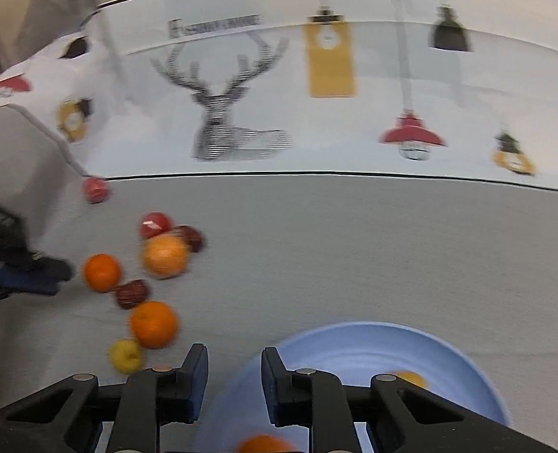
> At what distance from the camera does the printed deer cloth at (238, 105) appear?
18.7 inches
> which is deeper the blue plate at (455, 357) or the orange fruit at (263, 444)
the blue plate
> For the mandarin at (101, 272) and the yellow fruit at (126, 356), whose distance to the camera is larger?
the mandarin
